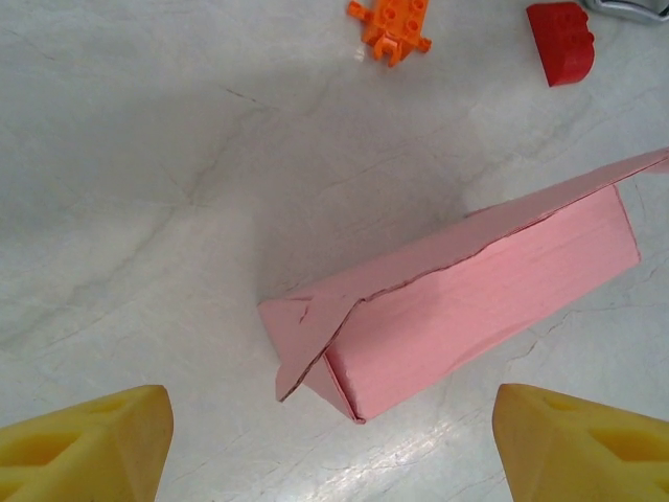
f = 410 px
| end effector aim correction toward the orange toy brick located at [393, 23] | right: 4.0 centimeters, up: 8.9 centimeters |
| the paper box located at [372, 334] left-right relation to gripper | right |
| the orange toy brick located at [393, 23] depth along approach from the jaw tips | 21.8 centimeters |
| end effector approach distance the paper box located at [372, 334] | 4.2 centimeters |
